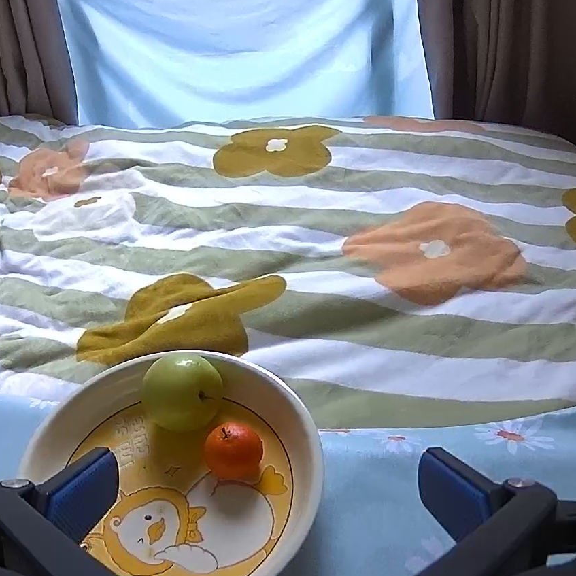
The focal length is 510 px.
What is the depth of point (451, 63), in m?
1.172
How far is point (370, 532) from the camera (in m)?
0.292
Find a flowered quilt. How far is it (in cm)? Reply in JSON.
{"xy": [414, 273], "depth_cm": 72.9}
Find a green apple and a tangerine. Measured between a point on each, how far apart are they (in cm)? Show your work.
Green apple: pixel (183, 386), depth ≈ 33.0 cm
Tangerine: pixel (232, 448), depth ≈ 30.9 cm
Gap across the image ≈ 4.9 cm
Depth gap = 33.0 - 30.9 = 2.1 cm
Distance = √(gap across the image² + depth gap²) = √(4.9² + 2.1²) = 5.3 cm
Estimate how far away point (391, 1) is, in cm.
118.7
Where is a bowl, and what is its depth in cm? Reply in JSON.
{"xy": [180, 528], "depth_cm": 30.1}
